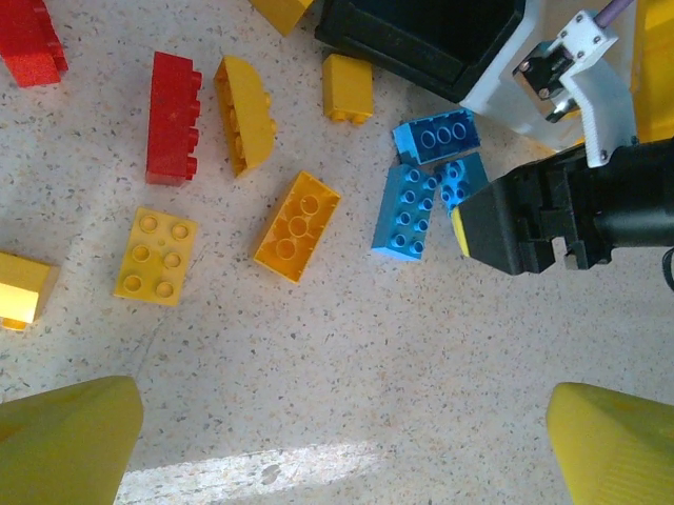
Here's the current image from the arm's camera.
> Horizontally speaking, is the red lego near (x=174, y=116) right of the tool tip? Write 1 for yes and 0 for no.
0
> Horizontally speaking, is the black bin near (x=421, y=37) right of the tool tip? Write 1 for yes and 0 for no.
1
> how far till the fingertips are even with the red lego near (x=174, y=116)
15.2 centimetres
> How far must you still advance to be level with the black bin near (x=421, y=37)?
23.9 centimetres
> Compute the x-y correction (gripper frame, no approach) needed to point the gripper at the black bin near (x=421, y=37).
right: 5.1 centimetres, then up: 7.7 centimetres
